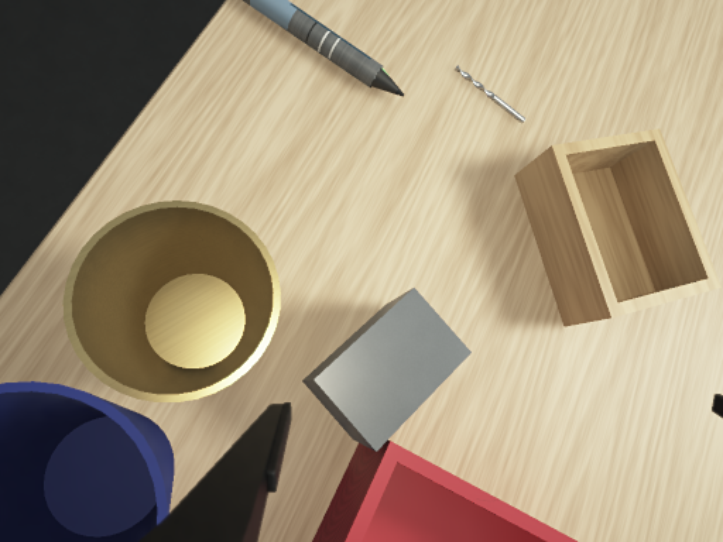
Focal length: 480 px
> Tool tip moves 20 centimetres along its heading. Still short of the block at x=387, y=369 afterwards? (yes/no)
No
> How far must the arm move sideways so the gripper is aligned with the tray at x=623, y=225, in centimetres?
16.2 to the right
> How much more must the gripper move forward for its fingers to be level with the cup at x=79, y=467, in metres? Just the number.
0.116
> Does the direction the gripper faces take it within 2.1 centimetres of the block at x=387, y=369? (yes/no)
No
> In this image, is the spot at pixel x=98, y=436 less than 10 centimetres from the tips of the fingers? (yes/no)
No
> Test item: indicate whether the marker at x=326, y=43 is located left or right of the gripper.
left
